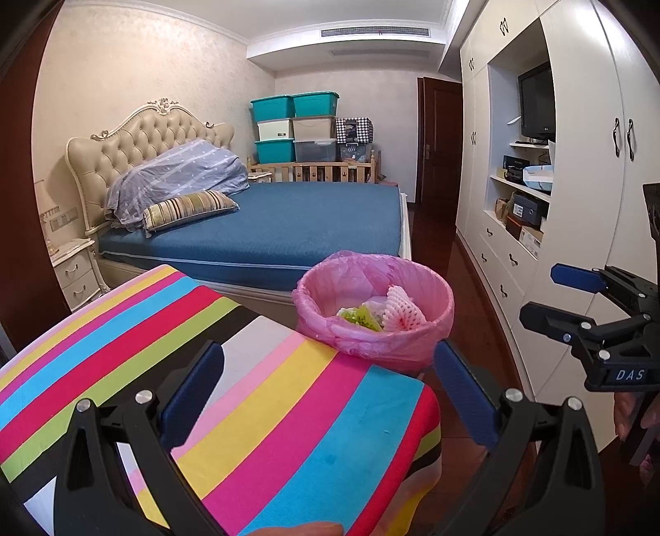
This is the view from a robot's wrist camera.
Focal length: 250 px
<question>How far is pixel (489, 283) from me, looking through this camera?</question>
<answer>152.6 cm</answer>
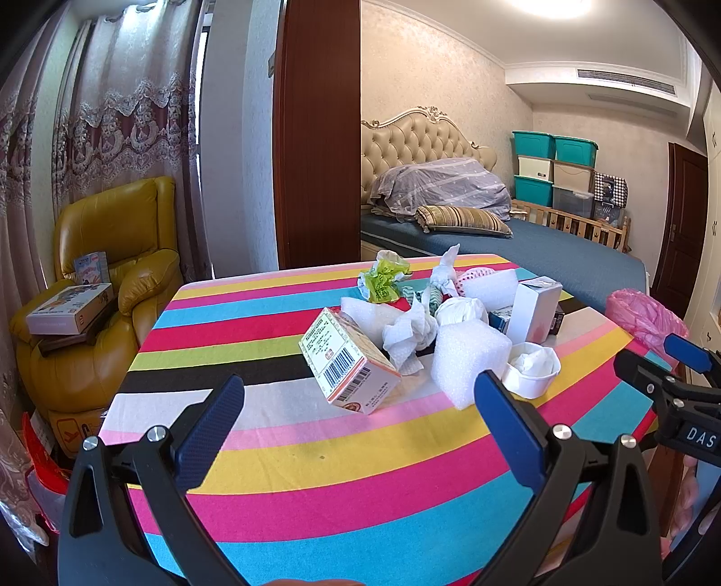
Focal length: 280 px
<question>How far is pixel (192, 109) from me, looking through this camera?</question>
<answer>113.6 cm</answer>
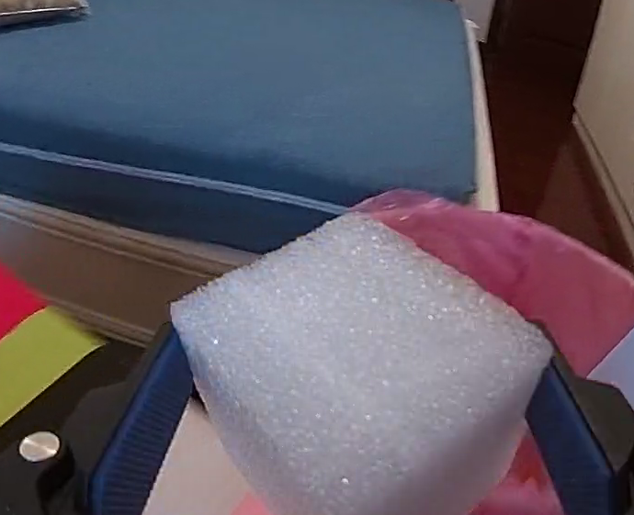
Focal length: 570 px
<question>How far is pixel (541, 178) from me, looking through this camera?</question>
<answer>216.0 cm</answer>
